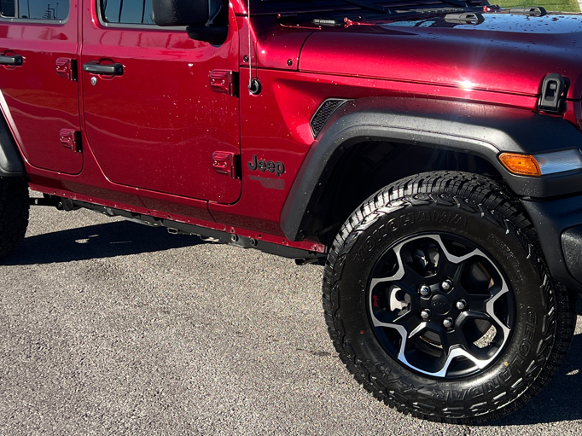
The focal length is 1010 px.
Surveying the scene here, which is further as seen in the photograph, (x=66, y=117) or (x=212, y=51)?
(x=66, y=117)

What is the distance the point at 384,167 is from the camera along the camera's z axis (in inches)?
163

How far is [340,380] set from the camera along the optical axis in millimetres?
4180

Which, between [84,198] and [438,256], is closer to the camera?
[438,256]

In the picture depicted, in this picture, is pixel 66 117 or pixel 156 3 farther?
pixel 66 117

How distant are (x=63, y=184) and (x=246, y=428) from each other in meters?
2.05

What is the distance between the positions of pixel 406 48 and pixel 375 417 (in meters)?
1.38

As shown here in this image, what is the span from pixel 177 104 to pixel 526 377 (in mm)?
1909

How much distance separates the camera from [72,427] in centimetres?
388

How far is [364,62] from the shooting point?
3742 millimetres

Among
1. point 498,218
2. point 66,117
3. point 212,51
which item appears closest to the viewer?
point 498,218

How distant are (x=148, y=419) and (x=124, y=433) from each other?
0.44 ft

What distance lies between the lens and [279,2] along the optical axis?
4.25 meters

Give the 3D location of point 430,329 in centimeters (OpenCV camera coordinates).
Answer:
(51, 41, 373)

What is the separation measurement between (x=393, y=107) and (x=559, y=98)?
60cm

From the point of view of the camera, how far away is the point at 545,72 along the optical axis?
3385 millimetres

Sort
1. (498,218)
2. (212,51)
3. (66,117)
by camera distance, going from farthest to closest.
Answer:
(66,117) → (212,51) → (498,218)

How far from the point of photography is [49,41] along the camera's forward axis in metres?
5.04

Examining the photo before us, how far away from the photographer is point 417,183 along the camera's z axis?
11.9ft

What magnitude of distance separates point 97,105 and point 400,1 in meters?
1.51

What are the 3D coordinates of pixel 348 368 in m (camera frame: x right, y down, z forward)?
(0.22, 0.57, 3.88)

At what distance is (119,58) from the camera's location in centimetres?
464

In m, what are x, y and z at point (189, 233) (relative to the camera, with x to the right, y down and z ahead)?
(-0.46, 0.07, 4.70)
